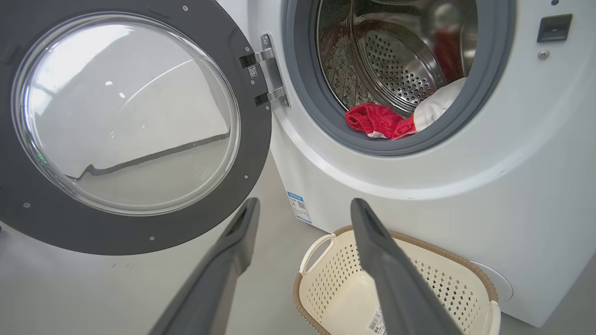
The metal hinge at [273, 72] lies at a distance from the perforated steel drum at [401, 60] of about 351 millimeters.
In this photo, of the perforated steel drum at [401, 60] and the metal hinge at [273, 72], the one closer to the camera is the metal hinge.
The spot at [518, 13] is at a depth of 196 millimeters.
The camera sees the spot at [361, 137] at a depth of 413 millimeters.
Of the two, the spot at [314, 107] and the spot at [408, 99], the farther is the spot at [408, 99].
